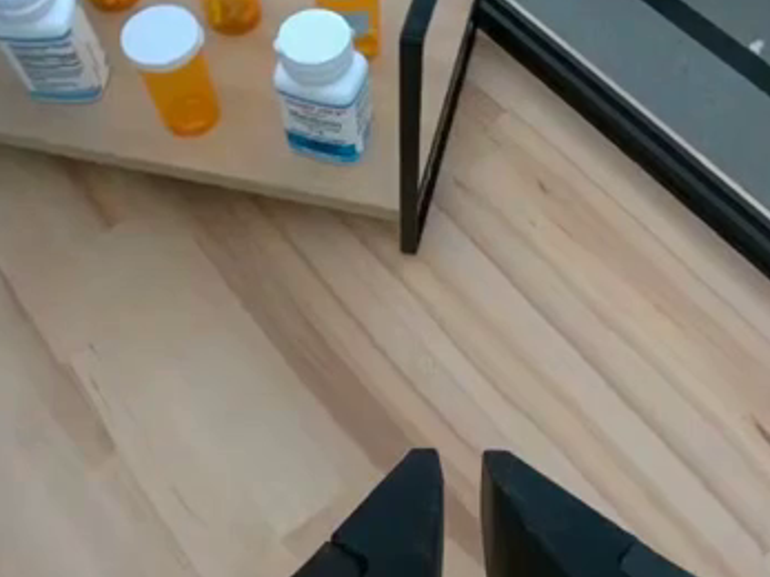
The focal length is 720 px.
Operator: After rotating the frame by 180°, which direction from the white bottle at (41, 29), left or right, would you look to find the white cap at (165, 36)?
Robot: left
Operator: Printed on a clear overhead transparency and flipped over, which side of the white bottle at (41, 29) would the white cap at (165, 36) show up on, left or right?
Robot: left
